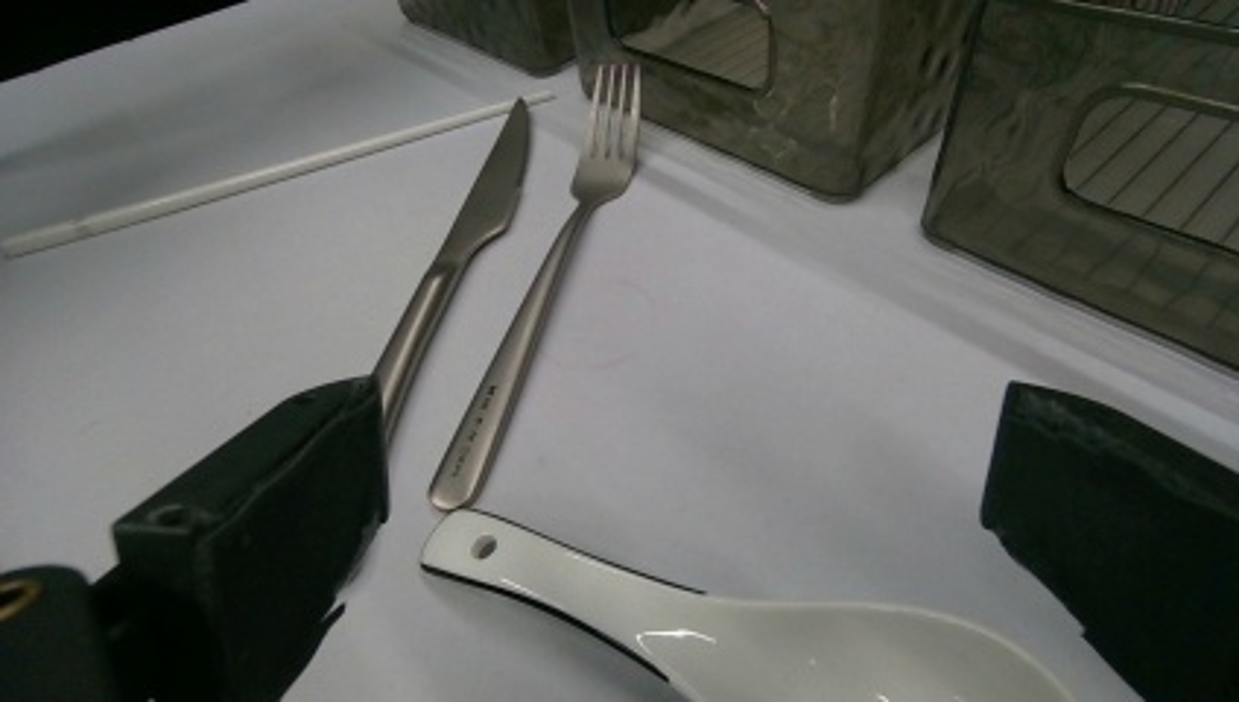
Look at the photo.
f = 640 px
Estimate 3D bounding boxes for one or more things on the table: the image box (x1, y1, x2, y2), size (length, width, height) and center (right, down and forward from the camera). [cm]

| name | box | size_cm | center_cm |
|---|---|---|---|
| silver metal fork | [430, 64, 640, 509] | [19.9, 2.5, 1.9] | [-1.8, -4.0, 21.7] |

